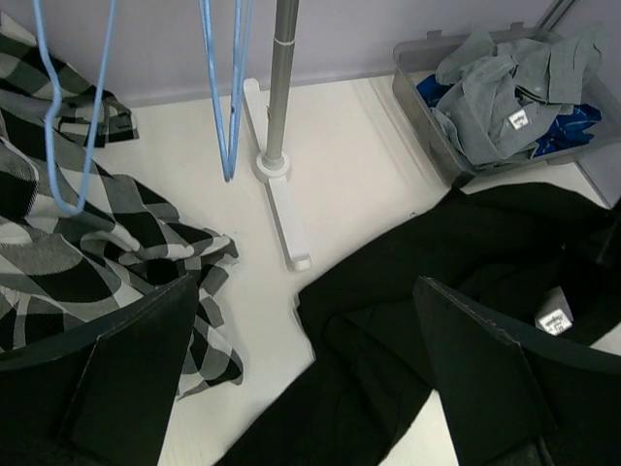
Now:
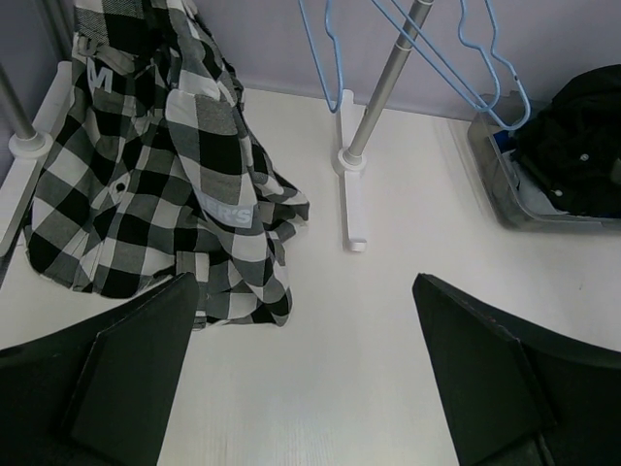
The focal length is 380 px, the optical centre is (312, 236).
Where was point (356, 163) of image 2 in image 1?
[278, 167]
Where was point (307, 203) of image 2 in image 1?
[230, 242]
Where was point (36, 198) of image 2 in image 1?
out of view
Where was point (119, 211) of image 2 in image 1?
[23, 315]
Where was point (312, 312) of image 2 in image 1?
[272, 351]
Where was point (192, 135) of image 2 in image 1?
[22, 283]
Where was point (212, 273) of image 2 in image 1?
hidden
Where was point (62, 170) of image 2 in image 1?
out of view
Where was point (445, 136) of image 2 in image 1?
[369, 98]
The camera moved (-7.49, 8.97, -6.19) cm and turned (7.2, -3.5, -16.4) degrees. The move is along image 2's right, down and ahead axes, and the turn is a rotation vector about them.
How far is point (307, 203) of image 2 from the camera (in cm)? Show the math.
Match in image 1: (230, 242)
Lens distortion: small
Corrected for the turn = (230, 242) rotated by (-7.2, 3.5, 16.4) degrees = (248, 269)
Parallax in y = 269 - 203 = 66 px
Pixels from centre = 269 - 236 = 33 px
Depth = (focal length · move down - pixels from centre · move ahead) / parallax = (380 · 8.97 - 33 · (-6.19)) / 66 = (3408.6 - (-204.27)) / 66 = 3612.87 / 66 = 54.7 cm
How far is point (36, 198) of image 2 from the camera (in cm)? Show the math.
Match in image 1: out of view, so can't triangulate
Depth ≈ 49.5 cm
